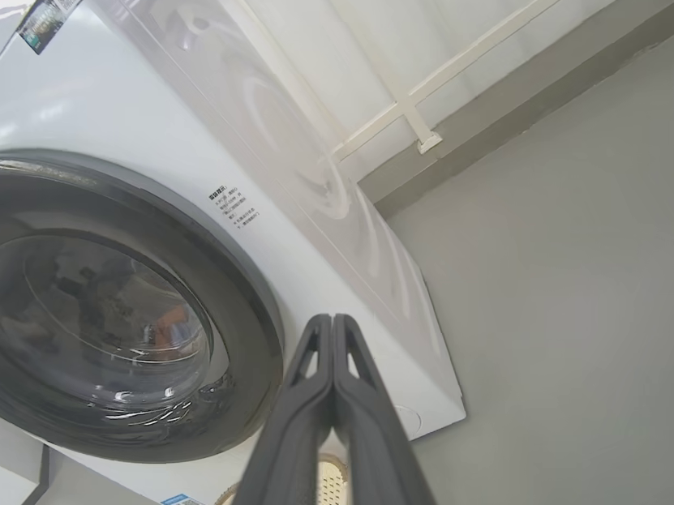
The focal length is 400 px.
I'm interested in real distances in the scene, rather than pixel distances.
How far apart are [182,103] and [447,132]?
3.052 ft

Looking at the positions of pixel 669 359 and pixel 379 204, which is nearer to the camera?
pixel 669 359

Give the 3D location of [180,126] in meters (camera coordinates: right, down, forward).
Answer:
(-0.140, -0.113, 0.346)

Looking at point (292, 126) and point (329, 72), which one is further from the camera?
point (329, 72)

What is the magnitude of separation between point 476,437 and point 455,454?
3.8 centimetres

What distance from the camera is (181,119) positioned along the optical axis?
1.127 feet

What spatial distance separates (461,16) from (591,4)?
36.4cm

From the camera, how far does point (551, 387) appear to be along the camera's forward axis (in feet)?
1.75

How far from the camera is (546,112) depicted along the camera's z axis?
100.1 cm

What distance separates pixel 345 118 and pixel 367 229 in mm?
590

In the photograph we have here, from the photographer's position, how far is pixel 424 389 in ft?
1.72

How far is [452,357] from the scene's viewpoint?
677 millimetres

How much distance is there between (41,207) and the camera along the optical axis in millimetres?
360

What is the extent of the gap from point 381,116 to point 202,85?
75.9 cm

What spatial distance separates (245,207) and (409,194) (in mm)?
777

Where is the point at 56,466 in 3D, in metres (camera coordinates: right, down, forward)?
(-1.081, 0.826, 1.418)

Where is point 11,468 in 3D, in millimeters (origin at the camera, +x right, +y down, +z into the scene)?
(-1223, 813, 1364)

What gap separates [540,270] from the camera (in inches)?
27.19

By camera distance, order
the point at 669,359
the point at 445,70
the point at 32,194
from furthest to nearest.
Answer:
the point at 445,70
the point at 669,359
the point at 32,194

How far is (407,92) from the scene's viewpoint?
1062mm

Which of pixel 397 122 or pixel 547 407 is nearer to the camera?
pixel 547 407

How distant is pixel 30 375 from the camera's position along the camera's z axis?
0.52 meters

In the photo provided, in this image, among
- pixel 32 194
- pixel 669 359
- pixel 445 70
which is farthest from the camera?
pixel 445 70
